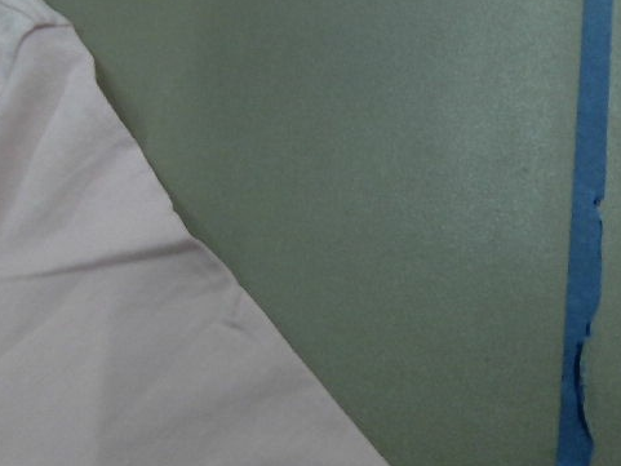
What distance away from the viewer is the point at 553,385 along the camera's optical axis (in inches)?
6.75

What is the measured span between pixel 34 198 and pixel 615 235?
0.191 metres

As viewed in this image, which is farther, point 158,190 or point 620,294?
point 158,190

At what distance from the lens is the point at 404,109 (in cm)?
20.2

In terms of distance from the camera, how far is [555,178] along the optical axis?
18.9 centimetres

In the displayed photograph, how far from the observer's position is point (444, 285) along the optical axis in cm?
18.3

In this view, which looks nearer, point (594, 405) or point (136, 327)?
point (594, 405)

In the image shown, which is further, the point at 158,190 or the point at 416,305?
the point at 158,190

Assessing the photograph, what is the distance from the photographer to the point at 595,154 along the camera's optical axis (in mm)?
189

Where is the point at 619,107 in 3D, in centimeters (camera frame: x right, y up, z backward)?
(10.3, 4.2, -19.3)

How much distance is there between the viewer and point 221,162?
0.205m

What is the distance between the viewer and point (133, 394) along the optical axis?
7.31 inches

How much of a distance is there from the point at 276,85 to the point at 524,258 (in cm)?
10.3

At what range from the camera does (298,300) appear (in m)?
0.188

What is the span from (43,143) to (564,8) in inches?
7.46

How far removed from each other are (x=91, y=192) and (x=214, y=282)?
5.4cm

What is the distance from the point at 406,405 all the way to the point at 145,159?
11.9 centimetres

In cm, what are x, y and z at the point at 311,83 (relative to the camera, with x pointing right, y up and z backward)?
(0.0, 5.3, -20.9)

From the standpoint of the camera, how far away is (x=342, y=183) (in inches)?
7.76

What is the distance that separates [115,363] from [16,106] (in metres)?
0.098

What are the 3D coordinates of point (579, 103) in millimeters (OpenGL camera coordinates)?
(90, 43, -195)
